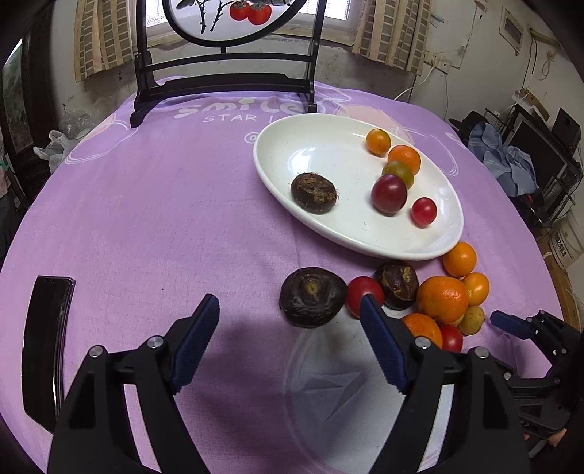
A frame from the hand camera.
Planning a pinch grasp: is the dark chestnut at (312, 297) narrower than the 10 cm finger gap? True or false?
true
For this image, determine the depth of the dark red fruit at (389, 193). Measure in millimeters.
~199 mm
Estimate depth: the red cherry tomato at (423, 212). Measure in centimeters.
~20 cm
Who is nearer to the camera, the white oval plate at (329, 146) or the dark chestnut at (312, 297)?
the dark chestnut
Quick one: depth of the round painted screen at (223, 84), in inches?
~14 in
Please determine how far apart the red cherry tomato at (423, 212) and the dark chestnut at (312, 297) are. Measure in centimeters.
~15 cm
